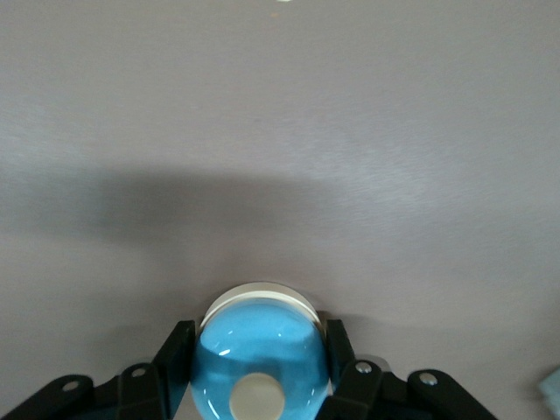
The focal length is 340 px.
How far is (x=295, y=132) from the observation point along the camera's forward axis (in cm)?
15.5

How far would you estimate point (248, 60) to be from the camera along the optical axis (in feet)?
0.500

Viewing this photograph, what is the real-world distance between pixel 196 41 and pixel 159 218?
0.082 metres

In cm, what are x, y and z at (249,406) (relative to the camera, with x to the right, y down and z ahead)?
(-1.1, 6.9, 11.8)

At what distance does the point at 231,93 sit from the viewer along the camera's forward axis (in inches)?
6.02

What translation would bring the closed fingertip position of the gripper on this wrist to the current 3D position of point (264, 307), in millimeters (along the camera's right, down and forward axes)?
(4, -21, -26)

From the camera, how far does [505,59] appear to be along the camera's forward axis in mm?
156

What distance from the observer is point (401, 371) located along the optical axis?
0.162 meters

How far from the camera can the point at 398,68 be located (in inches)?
6.09

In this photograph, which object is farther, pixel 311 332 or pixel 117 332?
pixel 117 332

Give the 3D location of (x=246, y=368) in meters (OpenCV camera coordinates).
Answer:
(-0.013, 0.058, 0.124)

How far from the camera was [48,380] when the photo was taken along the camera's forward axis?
157mm

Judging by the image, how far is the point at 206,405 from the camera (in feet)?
0.421

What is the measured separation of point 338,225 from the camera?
0.157m

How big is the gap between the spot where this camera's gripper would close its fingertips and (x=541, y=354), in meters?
0.138

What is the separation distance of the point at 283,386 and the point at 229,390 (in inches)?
0.78

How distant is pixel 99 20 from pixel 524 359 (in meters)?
0.255

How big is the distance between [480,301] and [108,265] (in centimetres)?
17.7

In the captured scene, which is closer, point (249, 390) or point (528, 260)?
point (249, 390)

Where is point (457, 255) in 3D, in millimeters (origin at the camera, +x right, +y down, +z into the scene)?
(83, 21, 160)

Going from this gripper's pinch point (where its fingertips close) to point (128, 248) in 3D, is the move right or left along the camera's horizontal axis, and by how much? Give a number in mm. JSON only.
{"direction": "left", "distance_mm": 60}

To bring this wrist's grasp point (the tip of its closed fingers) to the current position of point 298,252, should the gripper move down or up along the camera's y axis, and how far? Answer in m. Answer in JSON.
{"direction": "up", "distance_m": 0.041}

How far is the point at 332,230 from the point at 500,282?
0.086 metres

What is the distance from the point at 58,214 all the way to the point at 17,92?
0.187ft
